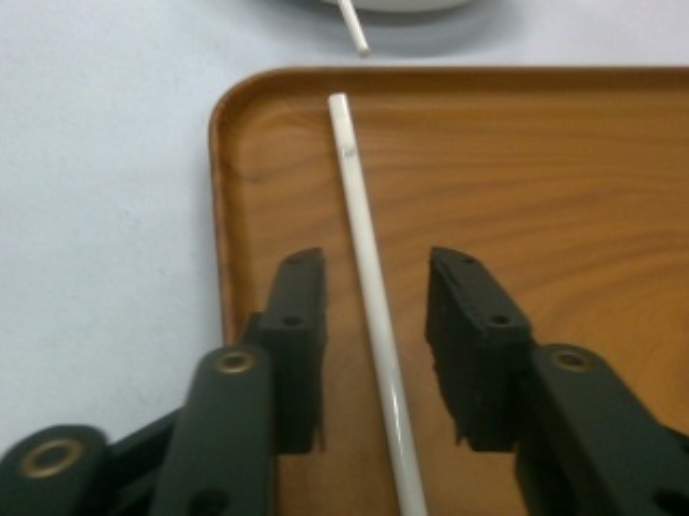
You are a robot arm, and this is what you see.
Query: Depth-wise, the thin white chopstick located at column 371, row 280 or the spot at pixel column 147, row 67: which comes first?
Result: The thin white chopstick located at column 371, row 280
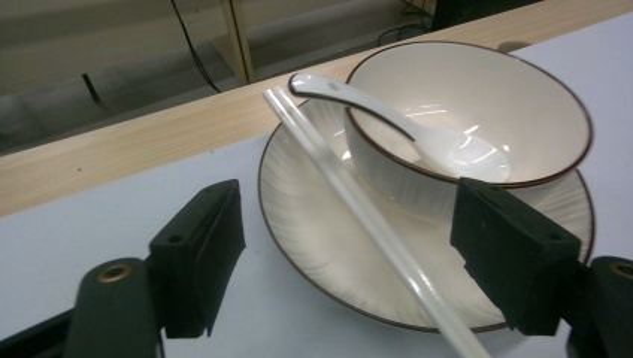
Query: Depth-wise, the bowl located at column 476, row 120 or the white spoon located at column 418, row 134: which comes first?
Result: The white spoon
